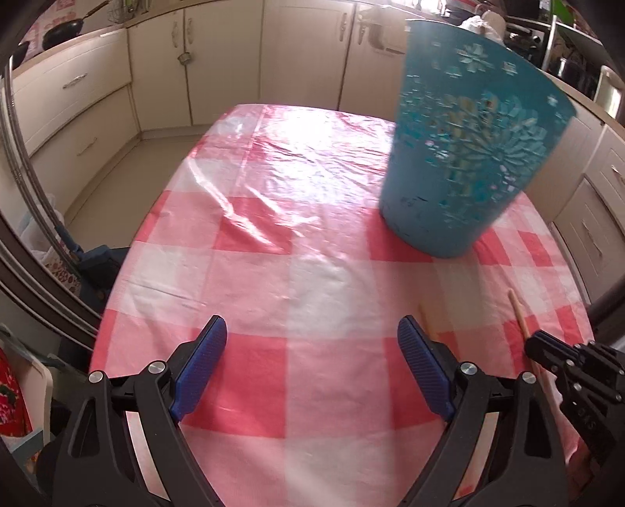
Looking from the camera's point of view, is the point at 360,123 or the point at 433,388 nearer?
the point at 433,388

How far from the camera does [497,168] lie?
3.92 inches

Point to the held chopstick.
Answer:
(517, 312)

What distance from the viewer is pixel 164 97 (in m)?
0.858

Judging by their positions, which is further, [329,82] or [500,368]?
[329,82]

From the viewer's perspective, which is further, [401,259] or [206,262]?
[401,259]

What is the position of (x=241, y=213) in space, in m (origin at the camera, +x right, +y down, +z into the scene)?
(-0.053, -0.031, 0.178)

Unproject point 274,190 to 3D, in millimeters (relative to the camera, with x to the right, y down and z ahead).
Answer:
(-31, -53, 198)

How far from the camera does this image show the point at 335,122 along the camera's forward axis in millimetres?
307

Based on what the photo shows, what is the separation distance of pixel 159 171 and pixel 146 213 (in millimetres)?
279

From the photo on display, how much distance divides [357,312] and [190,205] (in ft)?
0.492

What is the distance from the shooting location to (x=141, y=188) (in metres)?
0.809

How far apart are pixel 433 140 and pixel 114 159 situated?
1395 millimetres

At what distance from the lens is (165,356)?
0.346 ft

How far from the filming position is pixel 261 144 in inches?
9.59

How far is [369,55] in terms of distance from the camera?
732mm

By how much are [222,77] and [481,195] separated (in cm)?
116.0

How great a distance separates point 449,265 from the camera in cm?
17.2
